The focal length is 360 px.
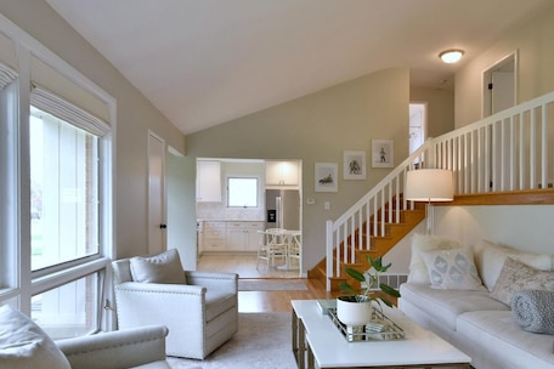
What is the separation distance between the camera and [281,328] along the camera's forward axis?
3364 mm

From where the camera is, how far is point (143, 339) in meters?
1.75

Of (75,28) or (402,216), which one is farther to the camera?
(402,216)

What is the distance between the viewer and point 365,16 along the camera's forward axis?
3.76m

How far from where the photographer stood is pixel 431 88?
710 centimetres

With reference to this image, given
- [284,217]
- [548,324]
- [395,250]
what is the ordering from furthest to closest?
1. [284,217]
2. [395,250]
3. [548,324]

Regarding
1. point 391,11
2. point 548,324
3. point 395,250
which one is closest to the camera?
point 548,324

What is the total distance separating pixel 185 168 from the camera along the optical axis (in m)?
6.04

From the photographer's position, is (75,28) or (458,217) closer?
(75,28)

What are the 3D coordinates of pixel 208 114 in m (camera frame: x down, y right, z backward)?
(-1.00, -0.98, -5.29)

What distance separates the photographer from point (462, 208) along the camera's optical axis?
4389 mm

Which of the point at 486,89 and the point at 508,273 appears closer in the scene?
the point at 508,273

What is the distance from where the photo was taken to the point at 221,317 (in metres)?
2.89

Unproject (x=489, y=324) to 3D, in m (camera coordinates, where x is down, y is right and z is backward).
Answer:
(0.88, 1.33, -2.13)

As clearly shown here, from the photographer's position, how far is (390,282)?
523 cm

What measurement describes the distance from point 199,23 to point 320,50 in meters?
1.86

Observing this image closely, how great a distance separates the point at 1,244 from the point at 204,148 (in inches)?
165

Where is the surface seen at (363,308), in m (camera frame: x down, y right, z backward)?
(0.71, 0.50, -1.98)

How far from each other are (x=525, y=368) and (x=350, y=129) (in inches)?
185

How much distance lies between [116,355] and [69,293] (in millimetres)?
1151

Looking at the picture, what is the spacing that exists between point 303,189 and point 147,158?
2.67 m

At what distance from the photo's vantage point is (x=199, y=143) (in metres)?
6.00

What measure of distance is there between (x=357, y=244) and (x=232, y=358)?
3286 mm
